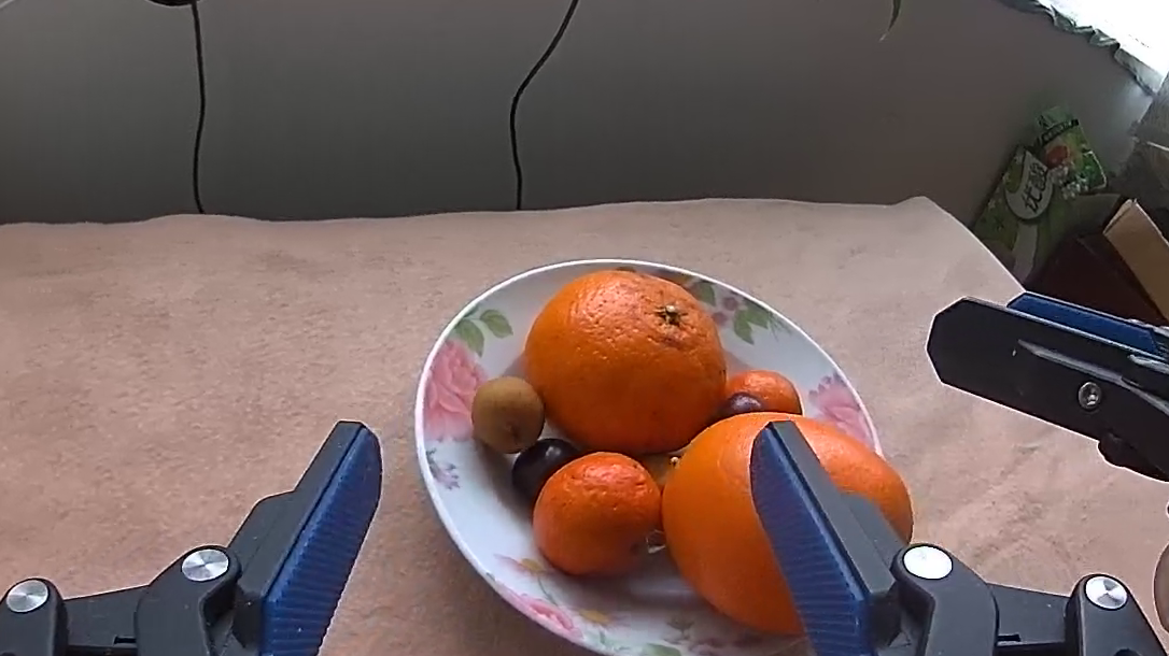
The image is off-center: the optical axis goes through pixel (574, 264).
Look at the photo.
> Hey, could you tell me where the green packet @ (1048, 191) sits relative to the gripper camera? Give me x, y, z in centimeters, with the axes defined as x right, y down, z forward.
61.6, -8.7, 68.0
